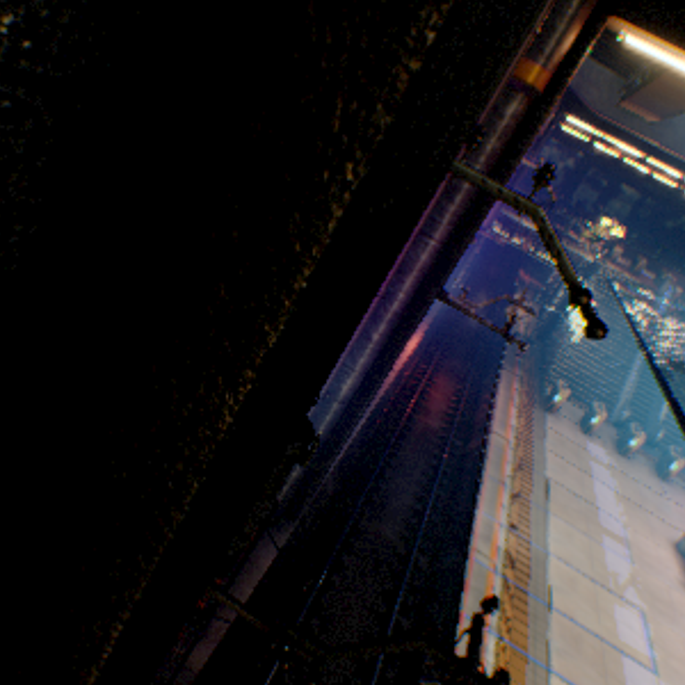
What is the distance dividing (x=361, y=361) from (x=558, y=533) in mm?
13145

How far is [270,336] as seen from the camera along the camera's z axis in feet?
6.15

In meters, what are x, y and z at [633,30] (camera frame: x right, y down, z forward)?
(5.06, -5.48, 14.14)

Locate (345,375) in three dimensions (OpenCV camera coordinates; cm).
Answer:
(-2, 78, 1586)

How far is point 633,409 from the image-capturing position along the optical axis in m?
42.8

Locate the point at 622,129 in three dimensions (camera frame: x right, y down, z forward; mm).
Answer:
(14890, -11411, 42854)

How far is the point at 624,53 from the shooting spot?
36211mm

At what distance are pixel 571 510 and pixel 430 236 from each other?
1662 cm

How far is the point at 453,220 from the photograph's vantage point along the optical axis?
14740 millimetres

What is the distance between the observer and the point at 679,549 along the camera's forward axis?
29.1 m

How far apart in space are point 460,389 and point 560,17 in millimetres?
25425

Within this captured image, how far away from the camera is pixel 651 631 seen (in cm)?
2245

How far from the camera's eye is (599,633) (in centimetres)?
2074

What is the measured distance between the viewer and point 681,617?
24.3m

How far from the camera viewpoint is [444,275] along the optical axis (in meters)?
15.7
